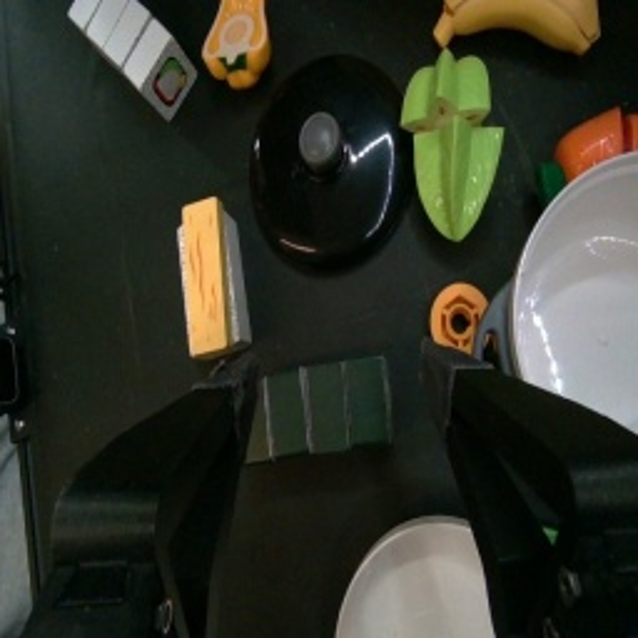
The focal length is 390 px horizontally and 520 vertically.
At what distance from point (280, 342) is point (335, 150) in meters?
0.10

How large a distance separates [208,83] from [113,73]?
101mm

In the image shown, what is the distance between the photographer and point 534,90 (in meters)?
0.25

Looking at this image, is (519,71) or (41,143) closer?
(519,71)

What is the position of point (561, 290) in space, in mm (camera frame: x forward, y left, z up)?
(226, -142, 13)

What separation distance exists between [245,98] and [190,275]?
12.1cm

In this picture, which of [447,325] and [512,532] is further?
[447,325]

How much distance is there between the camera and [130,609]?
65 mm

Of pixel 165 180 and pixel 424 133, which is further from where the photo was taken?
pixel 165 180

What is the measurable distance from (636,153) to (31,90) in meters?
0.48

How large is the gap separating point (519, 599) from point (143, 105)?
36.6 cm

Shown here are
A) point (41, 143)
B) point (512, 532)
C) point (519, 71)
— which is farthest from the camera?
point (41, 143)

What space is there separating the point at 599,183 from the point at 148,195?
1.015 ft

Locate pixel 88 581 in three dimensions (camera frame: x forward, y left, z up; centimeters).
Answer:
(6.9, 4.1, -3.5)

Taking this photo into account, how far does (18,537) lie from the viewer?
311 mm

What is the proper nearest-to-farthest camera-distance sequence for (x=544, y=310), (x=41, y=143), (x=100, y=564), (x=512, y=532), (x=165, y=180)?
1. (x=100, y=564)
2. (x=512, y=532)
3. (x=544, y=310)
4. (x=165, y=180)
5. (x=41, y=143)

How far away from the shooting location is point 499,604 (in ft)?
0.33

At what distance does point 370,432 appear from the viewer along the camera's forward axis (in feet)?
0.71

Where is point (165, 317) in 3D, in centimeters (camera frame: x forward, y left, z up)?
(30.3, 11.8, 0.1)

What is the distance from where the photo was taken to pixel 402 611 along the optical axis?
22.9cm

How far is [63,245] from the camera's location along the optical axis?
1.116 feet

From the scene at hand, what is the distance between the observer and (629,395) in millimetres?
213

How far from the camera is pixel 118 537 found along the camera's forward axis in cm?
7.0
